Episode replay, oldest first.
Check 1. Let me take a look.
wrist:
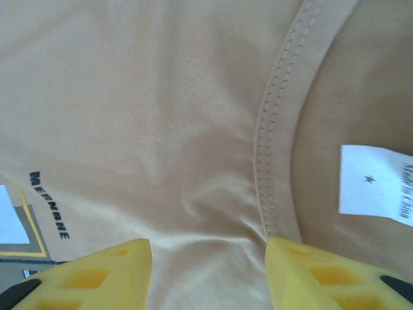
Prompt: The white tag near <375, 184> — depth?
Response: 8.7 cm

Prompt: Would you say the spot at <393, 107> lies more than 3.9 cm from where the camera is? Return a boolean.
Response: true

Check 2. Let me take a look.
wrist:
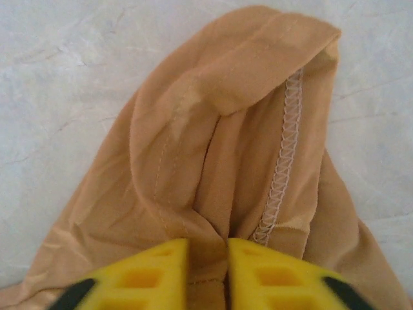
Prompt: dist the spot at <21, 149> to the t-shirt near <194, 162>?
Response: 8.1 cm

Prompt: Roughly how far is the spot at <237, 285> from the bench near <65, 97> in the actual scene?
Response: 9.9 cm

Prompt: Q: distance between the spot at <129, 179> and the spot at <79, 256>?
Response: 3.6 cm

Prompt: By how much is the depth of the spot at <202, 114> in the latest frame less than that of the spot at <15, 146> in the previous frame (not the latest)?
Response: 6.5 cm

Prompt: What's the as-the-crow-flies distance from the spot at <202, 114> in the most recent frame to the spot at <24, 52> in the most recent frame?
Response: 8.5 cm

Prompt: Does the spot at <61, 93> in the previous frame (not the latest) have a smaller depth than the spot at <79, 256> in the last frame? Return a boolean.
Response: false

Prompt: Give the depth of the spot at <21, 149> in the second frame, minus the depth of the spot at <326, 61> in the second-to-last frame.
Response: 2.9 cm

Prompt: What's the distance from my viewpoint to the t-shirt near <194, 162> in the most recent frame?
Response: 8.9 cm

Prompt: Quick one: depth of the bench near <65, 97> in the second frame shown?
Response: 10.7 cm

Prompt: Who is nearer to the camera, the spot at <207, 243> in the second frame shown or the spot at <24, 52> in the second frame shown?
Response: the spot at <207, 243> in the second frame shown

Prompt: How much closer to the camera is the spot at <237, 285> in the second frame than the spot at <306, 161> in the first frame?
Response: 2.9 cm

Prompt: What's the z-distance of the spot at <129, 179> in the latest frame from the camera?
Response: 9.6 cm

